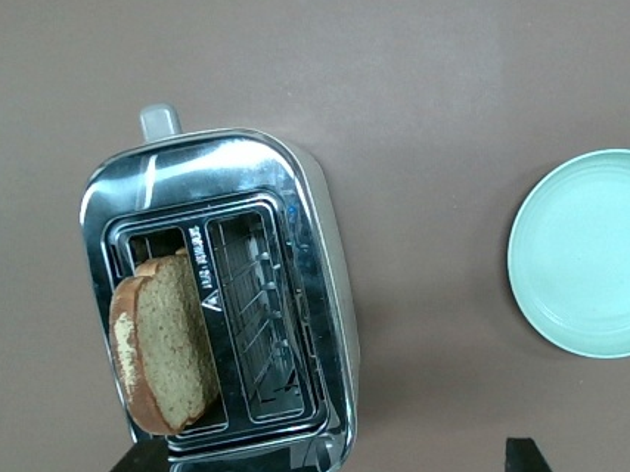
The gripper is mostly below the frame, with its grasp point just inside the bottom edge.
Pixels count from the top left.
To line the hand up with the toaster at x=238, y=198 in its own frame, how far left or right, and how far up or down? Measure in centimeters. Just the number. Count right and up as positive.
[-7.6, 6.8]

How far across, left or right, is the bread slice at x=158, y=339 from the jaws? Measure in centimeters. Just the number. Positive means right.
-12.1

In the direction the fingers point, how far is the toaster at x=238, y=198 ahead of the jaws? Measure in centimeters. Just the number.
20.3

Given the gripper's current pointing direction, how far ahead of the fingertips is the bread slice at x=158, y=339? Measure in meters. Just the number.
0.181

